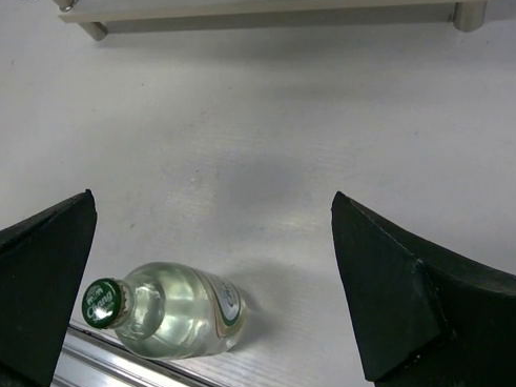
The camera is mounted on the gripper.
Looking at the picture, what's the actual width of the small bottle at pixel <169, 309>?
(A) 15.8 cm
(B) 5.9 cm
(C) 9.7 cm
Answer:
(B) 5.9 cm
Quick one: depth of the small bottle at pixel <169, 309>?
(A) 25.5 cm
(B) 90.3 cm
(C) 170.0 cm
(D) 48.0 cm
Answer:
(A) 25.5 cm
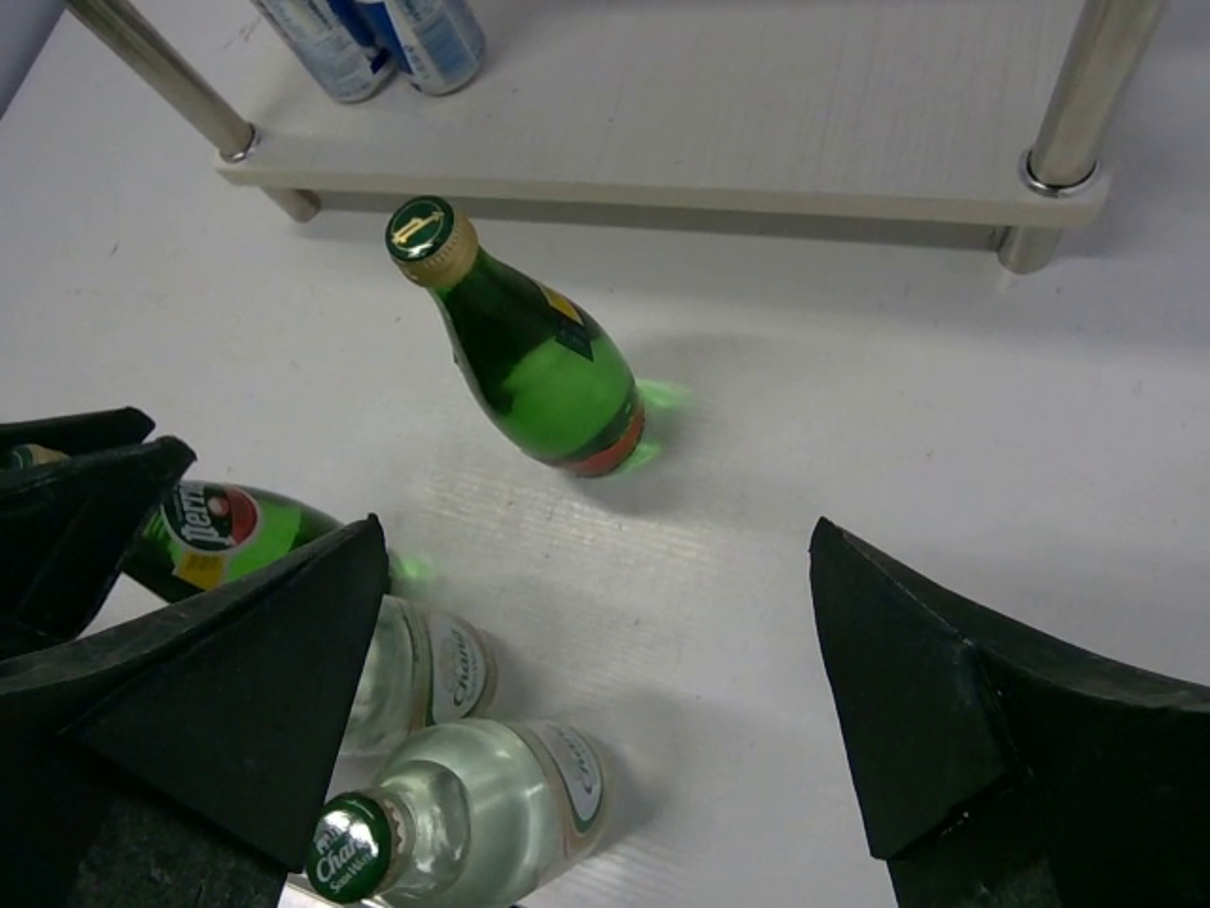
Looking at the picture, what's the actual width of the green bottle at pixel <549, 377>?
(A) 16.2 cm
(B) 7.4 cm
(C) 5.0 cm
(D) 10.9 cm
Answer:
(C) 5.0 cm
Quick one: depth of the small bottle at pixel <481, 808>?
(A) 13.5 cm
(B) 68.7 cm
(C) 39.9 cm
(D) 23.2 cm
Answer:
(D) 23.2 cm
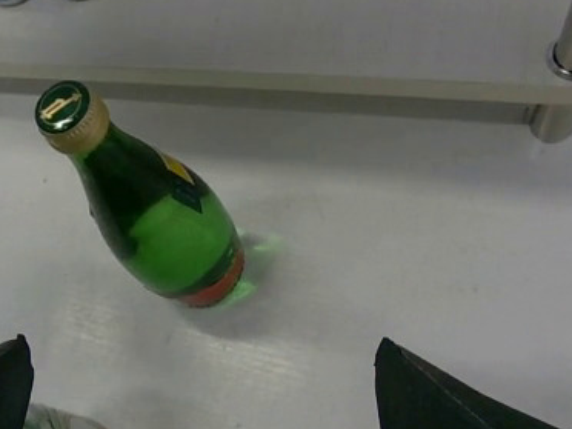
Quick one: depth of the green bottle at pixel <163, 220>?
(A) 3.6 cm
(B) 29.8 cm
(C) 14.7 cm
(D) 7.2 cm
Answer:
(B) 29.8 cm
